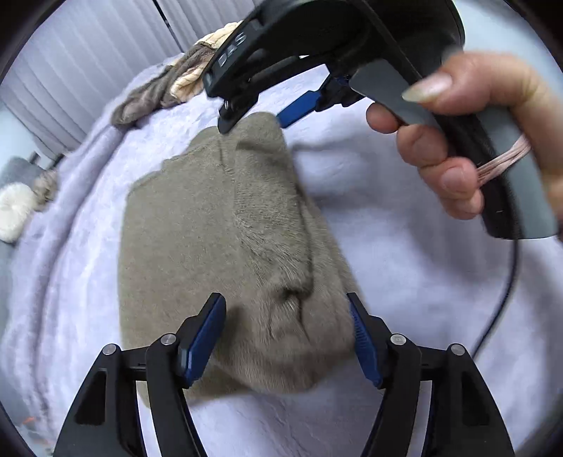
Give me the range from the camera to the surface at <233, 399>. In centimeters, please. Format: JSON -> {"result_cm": 12.9}
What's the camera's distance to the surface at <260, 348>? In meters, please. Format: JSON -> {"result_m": 0.114}
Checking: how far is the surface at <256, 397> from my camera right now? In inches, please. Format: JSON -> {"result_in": 5.0}
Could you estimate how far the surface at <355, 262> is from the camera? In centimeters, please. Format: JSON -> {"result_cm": 15.4}
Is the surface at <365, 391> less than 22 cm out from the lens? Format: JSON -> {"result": true}
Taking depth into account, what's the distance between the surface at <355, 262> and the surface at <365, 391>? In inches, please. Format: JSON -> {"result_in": 3.7}
